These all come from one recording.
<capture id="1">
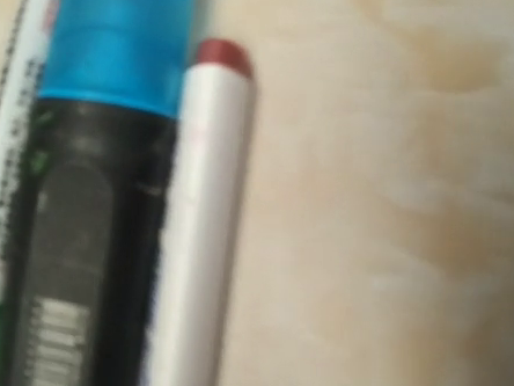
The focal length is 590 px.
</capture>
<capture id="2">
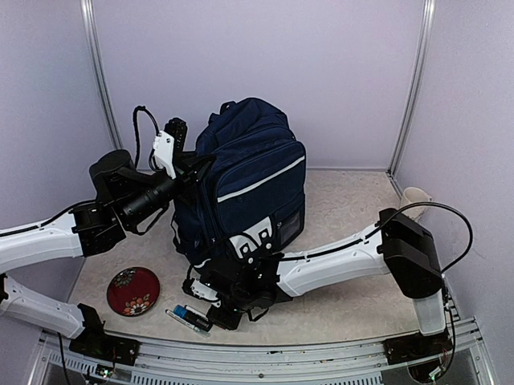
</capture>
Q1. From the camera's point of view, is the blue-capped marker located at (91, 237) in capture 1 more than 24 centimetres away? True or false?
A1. false

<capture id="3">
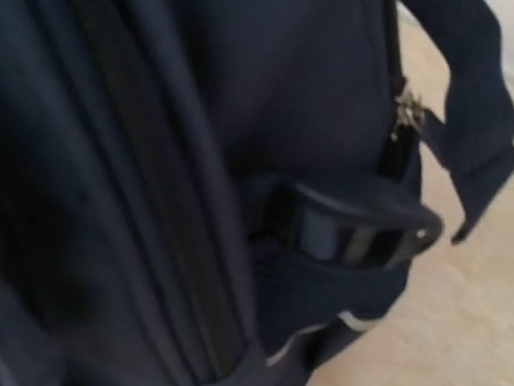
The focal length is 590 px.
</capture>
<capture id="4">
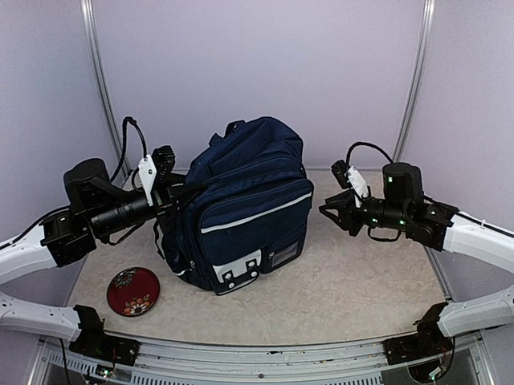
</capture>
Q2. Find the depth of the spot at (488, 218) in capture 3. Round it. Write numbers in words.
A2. forty-three centimetres

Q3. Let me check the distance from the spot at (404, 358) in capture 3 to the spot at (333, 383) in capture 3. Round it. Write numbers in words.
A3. five centimetres

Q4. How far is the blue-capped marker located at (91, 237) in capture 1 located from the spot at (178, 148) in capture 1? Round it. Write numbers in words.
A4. two centimetres

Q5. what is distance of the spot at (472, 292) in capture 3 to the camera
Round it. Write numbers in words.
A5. thirty-nine centimetres

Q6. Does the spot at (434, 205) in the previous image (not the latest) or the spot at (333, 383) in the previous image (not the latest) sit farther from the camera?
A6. the spot at (434, 205) in the previous image (not the latest)

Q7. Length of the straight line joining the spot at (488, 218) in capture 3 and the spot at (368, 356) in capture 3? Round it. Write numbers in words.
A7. fifteen centimetres

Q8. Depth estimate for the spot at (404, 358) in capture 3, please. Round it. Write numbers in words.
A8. thirty-six centimetres

